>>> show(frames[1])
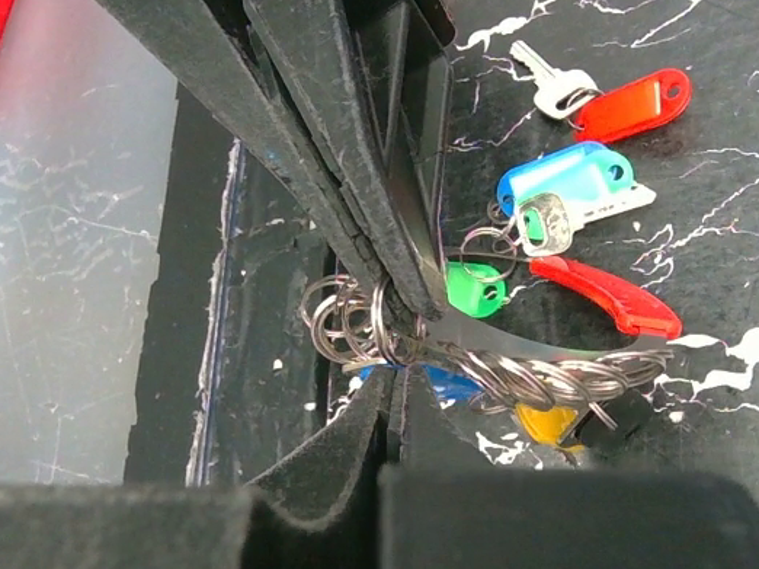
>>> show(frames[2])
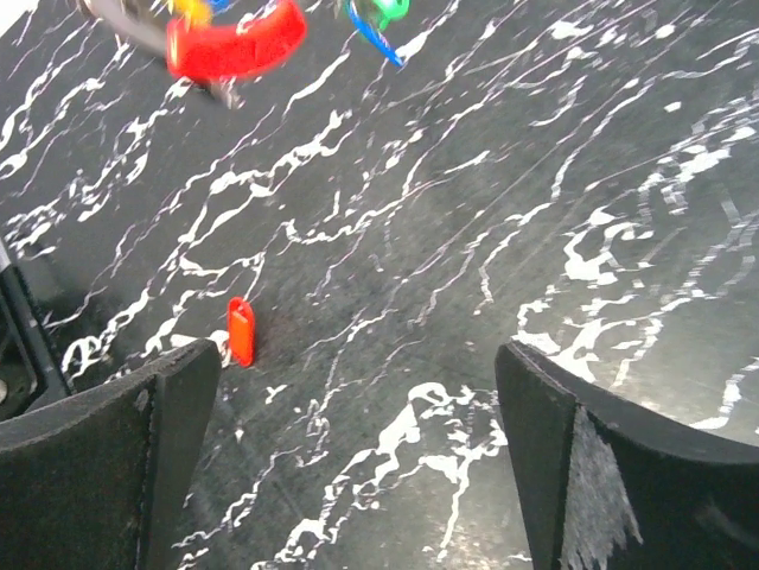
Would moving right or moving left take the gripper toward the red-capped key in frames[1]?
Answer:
right
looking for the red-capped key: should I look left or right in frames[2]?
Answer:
left
